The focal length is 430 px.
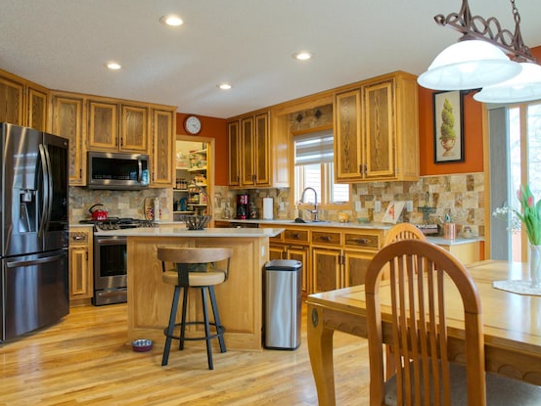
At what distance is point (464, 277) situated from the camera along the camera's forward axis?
1187 mm

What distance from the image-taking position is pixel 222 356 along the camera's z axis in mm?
3081

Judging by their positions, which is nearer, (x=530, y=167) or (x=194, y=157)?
(x=530, y=167)

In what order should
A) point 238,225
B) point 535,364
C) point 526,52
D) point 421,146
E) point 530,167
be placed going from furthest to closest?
point 238,225, point 421,146, point 530,167, point 526,52, point 535,364

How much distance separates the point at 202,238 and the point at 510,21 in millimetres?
2749

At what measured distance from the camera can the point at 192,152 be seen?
24.9 ft

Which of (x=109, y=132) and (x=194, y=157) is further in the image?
(x=194, y=157)

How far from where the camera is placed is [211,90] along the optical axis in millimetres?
4939

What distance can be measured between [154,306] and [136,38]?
2.12m

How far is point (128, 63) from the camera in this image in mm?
3955

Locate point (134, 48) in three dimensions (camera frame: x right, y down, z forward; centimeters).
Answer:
(-114, -130, 360)

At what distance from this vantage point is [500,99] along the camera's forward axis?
206 cm

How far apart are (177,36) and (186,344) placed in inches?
94.3

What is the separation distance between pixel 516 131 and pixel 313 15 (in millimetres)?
2101

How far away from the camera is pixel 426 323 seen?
52.0 inches

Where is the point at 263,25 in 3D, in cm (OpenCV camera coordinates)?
(-5, -130, 318)

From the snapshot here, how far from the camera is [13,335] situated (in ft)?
11.1

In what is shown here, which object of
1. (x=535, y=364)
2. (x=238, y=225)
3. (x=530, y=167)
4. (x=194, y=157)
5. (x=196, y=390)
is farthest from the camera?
(x=194, y=157)

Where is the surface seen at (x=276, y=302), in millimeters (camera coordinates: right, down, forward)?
(43, 744, 3225)

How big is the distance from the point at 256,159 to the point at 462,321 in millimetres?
4807

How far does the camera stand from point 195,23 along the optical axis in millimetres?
3120

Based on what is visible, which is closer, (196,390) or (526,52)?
(526,52)

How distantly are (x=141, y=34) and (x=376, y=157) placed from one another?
98.9 inches
